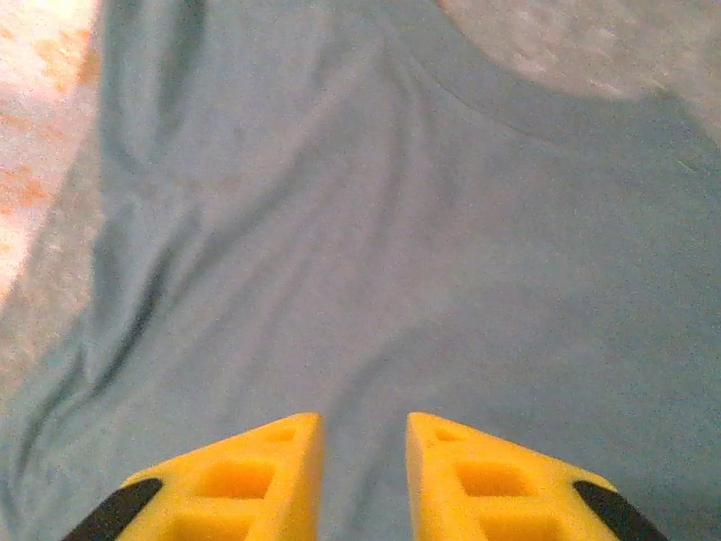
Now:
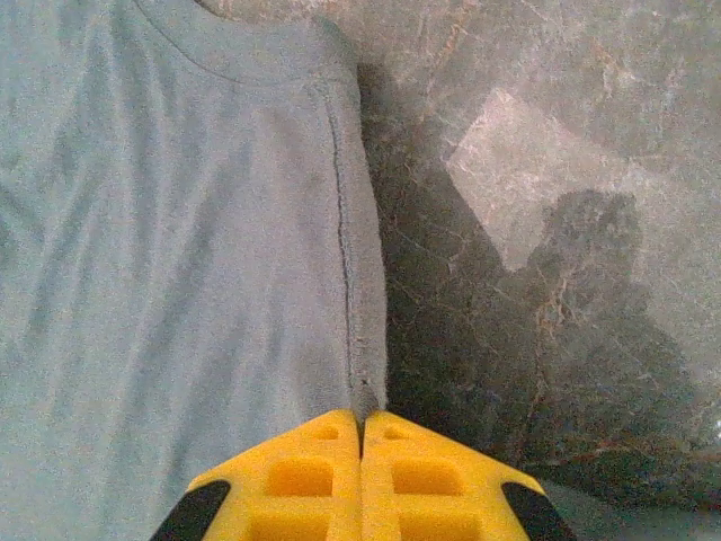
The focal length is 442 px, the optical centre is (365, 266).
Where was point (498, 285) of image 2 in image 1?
out of view
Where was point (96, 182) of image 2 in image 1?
[321, 220]
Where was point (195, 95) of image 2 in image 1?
[462, 155]
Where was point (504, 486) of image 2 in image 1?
on the gripper
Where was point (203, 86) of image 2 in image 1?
[473, 148]
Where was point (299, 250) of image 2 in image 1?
[573, 333]
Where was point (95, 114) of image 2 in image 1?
[334, 155]
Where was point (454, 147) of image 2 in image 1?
out of view
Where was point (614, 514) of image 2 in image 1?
out of view
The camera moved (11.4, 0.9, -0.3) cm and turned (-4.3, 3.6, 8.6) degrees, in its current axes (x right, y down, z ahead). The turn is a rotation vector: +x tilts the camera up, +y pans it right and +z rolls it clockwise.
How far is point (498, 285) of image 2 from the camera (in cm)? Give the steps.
Same point in image 1: out of view, so can't triangulate
Depth by eye ≈ 17.1 cm
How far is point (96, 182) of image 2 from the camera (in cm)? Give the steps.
Same point in image 1: (321, 220)
Lens distortion: small
Corrected for the turn = (321, 220) rotated by (4.3, -3.6, -8.6) degrees = (283, 195)
Disparity in x = 283 - 96 = 187 px
Pixels from centre = 283 - 365 = -82 px
Depth = (focal length * move right - pixels from centre * move ahead) / disparity = (442 * 11.4 - (-82) * (-0.3)) / 187 = (5038.8 - 24.6) / 187 = 5014.2 / 187 = 26.8 cm
